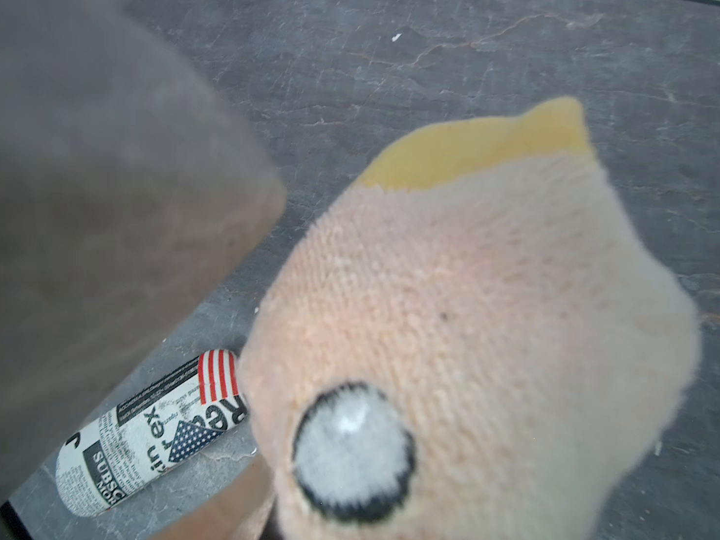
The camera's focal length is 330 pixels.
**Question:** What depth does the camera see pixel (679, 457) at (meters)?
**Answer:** 0.228

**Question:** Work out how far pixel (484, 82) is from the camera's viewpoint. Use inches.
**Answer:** 13.3

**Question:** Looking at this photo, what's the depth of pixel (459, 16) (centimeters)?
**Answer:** 37.3

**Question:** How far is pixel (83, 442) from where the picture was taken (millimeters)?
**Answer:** 241

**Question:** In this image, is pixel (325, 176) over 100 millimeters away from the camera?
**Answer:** yes

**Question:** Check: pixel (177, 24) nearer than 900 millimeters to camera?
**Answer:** yes

